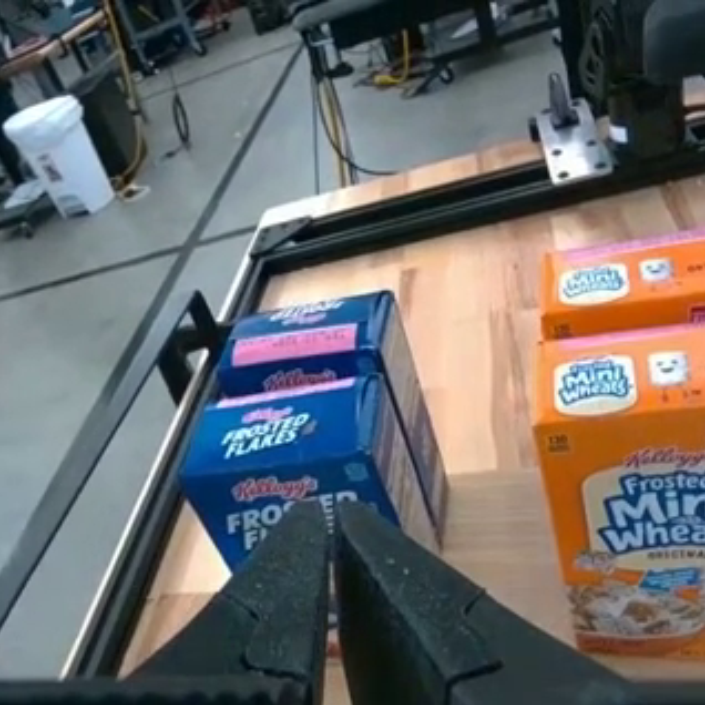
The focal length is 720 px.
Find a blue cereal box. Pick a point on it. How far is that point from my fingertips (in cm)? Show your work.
Where the fingertips would meet: at (330, 531), depth ≈ 11.0 cm
Blue cereal box: at (293, 444), depth ≈ 24.4 cm
Ahead = object depth − fingertip depth = 24.4 − 11.0 = 13.4 cm
Right of the fingertips ≈ 0.0 cm
Down from the fingertips ≈ -0.6 cm
Distance = √(ahead² + right² + down²) = √(13.4² + 0.0² + (-0.6)²) = 13.4 cm
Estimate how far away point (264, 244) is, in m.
0.763
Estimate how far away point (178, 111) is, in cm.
491.4
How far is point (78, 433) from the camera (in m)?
2.359
